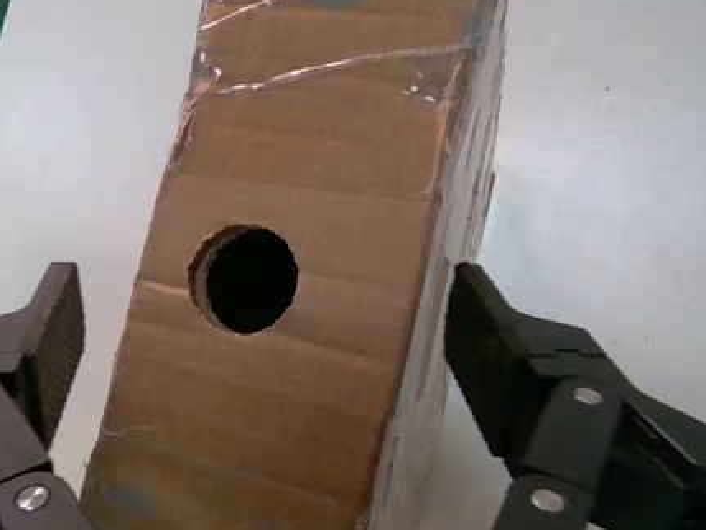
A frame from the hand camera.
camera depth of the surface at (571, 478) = 9.9 centimetres
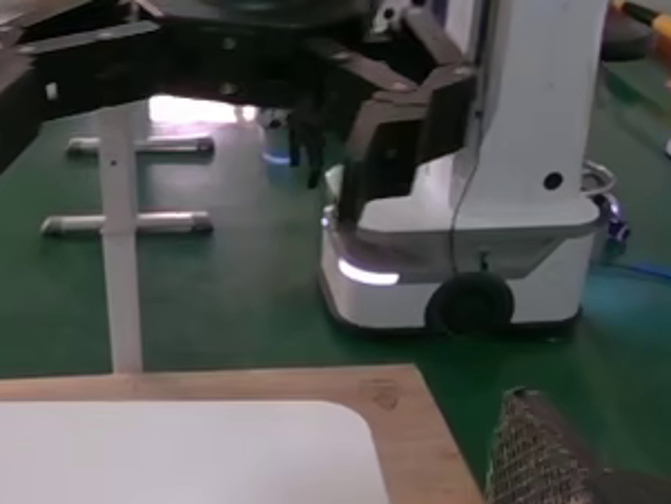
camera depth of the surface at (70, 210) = 276.7 centimetres
